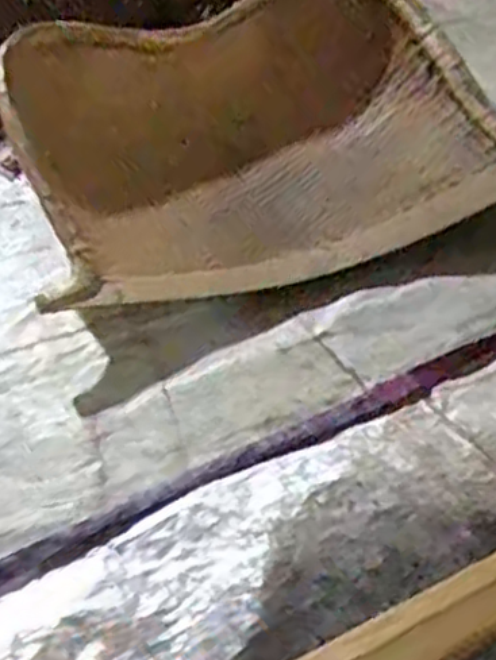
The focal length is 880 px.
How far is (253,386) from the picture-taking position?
39.19 inches

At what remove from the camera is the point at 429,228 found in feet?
3.92

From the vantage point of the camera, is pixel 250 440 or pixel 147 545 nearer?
pixel 147 545

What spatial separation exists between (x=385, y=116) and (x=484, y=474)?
599 millimetres

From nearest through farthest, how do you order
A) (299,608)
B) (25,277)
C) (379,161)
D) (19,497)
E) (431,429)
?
(299,608)
(19,497)
(431,429)
(25,277)
(379,161)

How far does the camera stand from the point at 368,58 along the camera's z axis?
1.39m

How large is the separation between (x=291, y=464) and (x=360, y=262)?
36.1 cm

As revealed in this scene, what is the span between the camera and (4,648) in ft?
2.40

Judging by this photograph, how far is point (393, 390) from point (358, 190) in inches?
14.94

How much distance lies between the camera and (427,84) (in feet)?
4.25

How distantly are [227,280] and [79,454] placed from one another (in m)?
0.30

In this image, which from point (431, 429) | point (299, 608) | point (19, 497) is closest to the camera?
point (299, 608)

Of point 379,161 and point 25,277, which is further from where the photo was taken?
point 379,161

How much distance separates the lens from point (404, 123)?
1.29m

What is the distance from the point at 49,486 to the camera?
874 mm

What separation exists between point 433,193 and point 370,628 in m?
0.80

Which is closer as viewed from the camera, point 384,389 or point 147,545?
point 147,545

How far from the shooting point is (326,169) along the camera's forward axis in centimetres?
130.1

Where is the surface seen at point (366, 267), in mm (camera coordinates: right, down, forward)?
(153, -79, 1176)

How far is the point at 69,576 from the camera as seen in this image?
0.80 metres

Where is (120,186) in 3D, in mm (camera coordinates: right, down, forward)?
(-173, -194, 1207)

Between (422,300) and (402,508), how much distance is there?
354 mm

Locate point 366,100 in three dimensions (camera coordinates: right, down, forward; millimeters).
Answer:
(170, -330, 1325)
